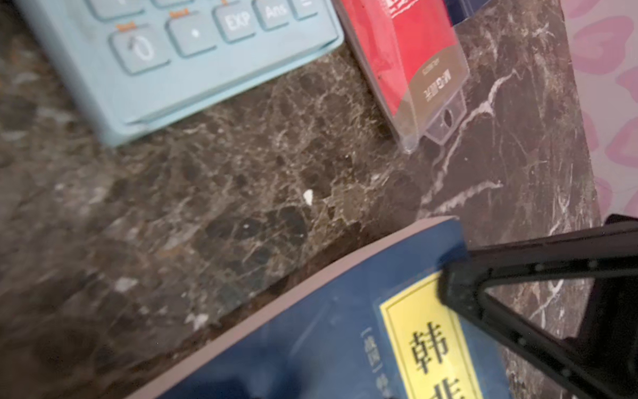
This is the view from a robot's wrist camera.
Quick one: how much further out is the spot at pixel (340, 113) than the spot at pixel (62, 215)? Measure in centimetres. 5.9 cm
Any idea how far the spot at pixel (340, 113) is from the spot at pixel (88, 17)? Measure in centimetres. 8.6 cm
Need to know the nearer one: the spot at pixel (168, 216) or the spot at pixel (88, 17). The spot at pixel (88, 17)
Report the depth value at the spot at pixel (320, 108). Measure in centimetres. 13.3 cm
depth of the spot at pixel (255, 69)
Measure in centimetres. 9.8 cm
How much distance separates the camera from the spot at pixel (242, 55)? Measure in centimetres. 9.5 cm
